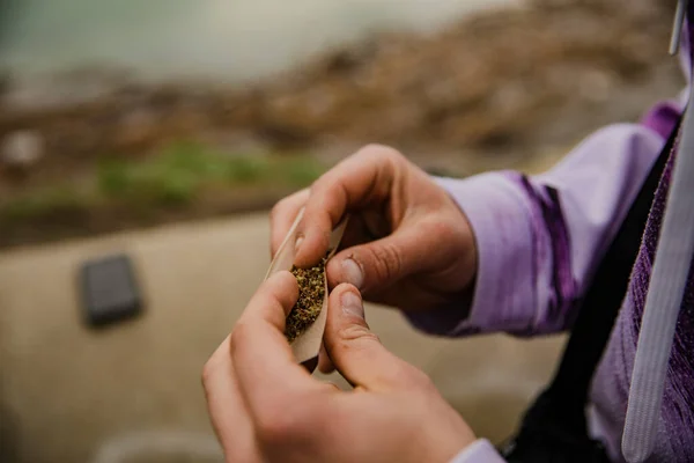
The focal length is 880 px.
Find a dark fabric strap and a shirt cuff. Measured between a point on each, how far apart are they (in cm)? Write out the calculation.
Dark fabric strap: at (588, 343), depth ≈ 51.9 cm
Shirt cuff: at (493, 261), depth ≈ 54.1 cm
Gap across the image ≈ 7.0 cm
Depth gap = 54.1 − 51.9 = 2.2 cm
Total distance = √(gap across the image² + depth gap²) = √(7.0² + 2.2²) = 7.3 cm
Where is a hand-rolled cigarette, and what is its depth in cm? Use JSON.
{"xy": [309, 294], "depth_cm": 47.1}
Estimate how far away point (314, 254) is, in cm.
48.6
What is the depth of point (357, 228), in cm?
55.9
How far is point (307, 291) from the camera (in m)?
0.47
